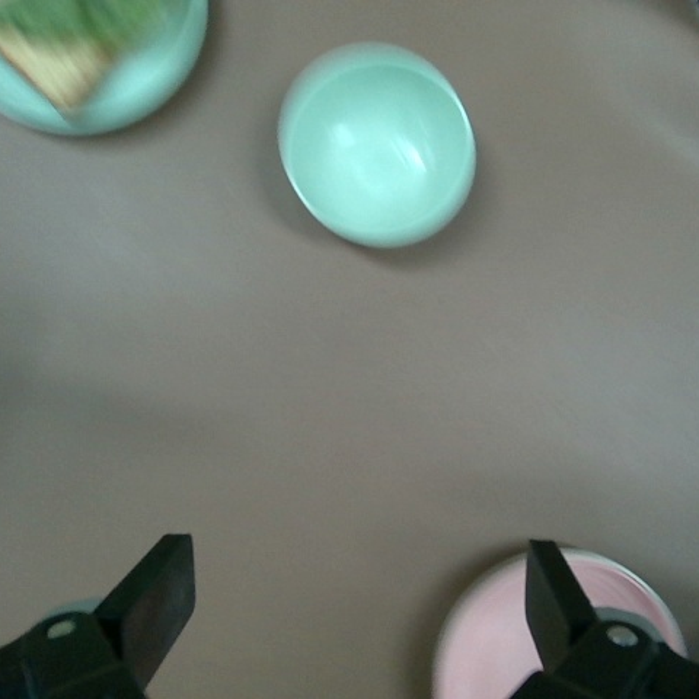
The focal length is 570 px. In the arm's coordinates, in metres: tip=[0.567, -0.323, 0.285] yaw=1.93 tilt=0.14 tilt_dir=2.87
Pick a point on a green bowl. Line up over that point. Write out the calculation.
Green bowl: pixel (377, 146)
Going straight down, the gripper lands at: (354, 444)
Error right in the picture ~ 0.021 m
Error up in the picture ~ 0.232 m
Picture right, in the arm's axes = (cos(yaw), sin(yaw)) = (cos(1.93), sin(1.93)) = (-0.352, 0.936)
Picture up, in the arm's axes = (-sin(yaw), cos(yaw)) = (-0.936, -0.352)
Move = error right * picture right + error up * picture up = 0.021 * (-0.352, 0.936) + 0.232 * (-0.936, -0.352) = (-0.225, -0.062) m
New position = tip + move = (0.567, -0.323) + (-0.225, -0.062) = (0.342, -0.385) m
Distance to move = sqrt((-0.225)**2 + (-0.062)**2) = 0.233 m
Lined up already (within 0.02 m)? 0.233 >= 0.02, so no
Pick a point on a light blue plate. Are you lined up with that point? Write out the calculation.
Light blue plate: pixel (153, 72)
Going straight down, the gripper lands at: (354, 444)
Error right in the picture ~ -0.149 m
Error up in the picture ~ 0.289 m
Picture right, in the arm's axes = (cos(yaw), sin(yaw)) = (cos(1.93), sin(1.93)) = (-0.352, 0.936)
Picture up, in the arm's axes = (-sin(yaw), cos(yaw)) = (-0.936, -0.352)
Move = error right * picture right + error up * picture up = -0.149 * (-0.352, 0.936) + 0.289 * (-0.936, -0.352) = (-0.218, -0.241) m
New position = tip + move = (0.567, -0.323) + (-0.218, -0.241) = (0.349, -0.564) m
Distance to move = sqrt((-0.218)**2 + (-0.241)**2) = 0.325 m
Lined up (within 0.02 m)? 0.325 >= 0.02, so no
